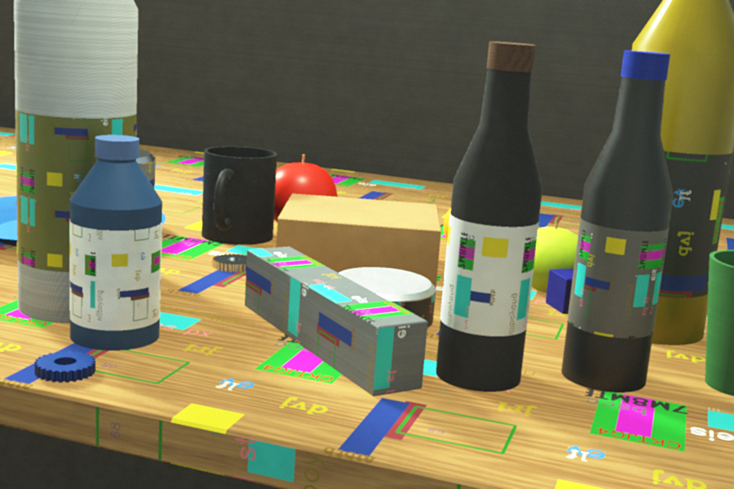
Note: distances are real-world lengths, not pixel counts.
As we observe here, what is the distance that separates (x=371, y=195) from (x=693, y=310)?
1.938 feet

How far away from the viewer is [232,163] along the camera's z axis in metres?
0.999

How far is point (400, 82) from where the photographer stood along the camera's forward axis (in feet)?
4.747

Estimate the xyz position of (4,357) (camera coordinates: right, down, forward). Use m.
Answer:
(-0.245, 0.077, 0.677)

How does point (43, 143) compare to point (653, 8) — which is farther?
point (653, 8)

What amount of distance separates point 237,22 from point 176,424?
1011 millimetres

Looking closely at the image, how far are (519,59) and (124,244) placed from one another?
293 mm

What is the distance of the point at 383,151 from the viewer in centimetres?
147.6

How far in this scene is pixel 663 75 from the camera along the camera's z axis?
2.167ft

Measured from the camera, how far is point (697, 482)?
22.37 inches

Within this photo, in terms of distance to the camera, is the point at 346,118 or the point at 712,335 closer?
the point at 712,335

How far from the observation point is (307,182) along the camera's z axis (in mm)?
1063

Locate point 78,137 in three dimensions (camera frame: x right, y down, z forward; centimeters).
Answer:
(-20.8, -7.7, 72.1)

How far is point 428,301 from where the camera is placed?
78.1 cm

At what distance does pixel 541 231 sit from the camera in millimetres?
915

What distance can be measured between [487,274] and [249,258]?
0.755ft

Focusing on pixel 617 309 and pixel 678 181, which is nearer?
pixel 617 309
